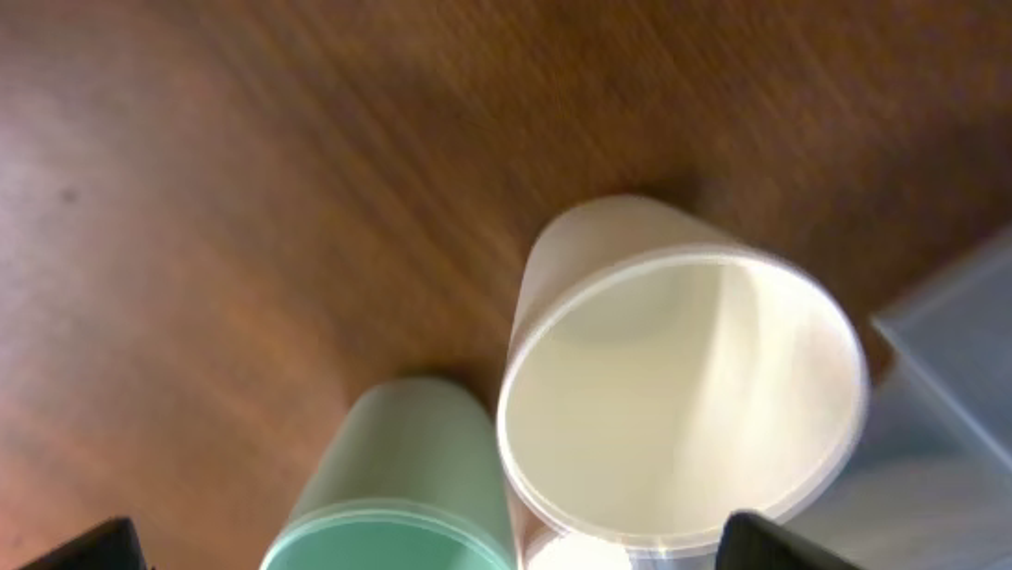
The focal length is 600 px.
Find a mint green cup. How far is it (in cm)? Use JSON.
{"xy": [391, 557], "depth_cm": 21.5}
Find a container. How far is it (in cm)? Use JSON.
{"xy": [974, 352], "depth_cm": 19.9}
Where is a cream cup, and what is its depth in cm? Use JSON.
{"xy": [678, 396], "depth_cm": 18.1}
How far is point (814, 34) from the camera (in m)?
0.16
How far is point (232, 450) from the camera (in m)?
0.26
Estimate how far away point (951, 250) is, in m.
0.19
